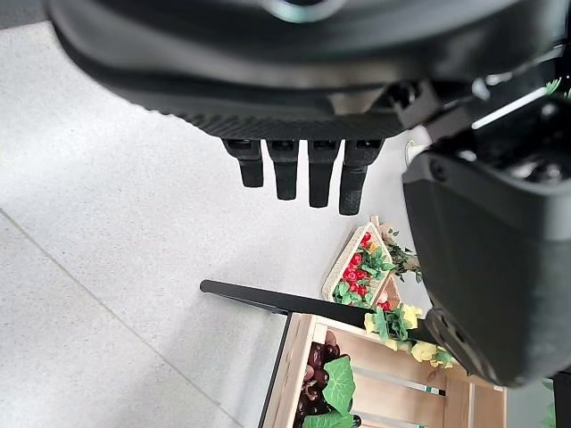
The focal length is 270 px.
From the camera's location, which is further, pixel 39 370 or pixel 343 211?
pixel 39 370

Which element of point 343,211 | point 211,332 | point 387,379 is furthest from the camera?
point 211,332

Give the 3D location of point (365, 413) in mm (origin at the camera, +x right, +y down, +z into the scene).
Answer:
(110, 315, 447)

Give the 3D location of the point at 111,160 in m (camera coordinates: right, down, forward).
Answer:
(-0.365, -0.121, 0.527)

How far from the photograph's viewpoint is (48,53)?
45.4 centimetres

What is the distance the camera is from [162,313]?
59.0 centimetres

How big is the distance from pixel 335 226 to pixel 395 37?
1.089 metres

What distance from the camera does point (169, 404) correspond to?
1.937 ft

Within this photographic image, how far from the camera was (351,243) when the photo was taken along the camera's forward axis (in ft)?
3.722

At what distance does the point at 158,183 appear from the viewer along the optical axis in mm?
595

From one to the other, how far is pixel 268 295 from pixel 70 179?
414 millimetres

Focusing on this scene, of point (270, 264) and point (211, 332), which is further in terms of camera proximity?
point (270, 264)

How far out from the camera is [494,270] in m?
0.066

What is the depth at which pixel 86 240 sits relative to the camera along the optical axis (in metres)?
0.491

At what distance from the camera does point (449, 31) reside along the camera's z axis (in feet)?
0.142

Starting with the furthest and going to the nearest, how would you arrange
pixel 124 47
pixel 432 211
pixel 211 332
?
pixel 211 332
pixel 432 211
pixel 124 47

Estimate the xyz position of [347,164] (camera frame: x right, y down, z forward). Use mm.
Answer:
(23, -28, 127)

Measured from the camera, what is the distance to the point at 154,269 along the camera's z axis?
582 millimetres

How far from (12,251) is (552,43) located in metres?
0.620

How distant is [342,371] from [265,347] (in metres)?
0.468

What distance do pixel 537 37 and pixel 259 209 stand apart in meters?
0.787

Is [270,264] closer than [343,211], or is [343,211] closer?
[343,211]

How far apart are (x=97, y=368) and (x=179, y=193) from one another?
376 millimetres
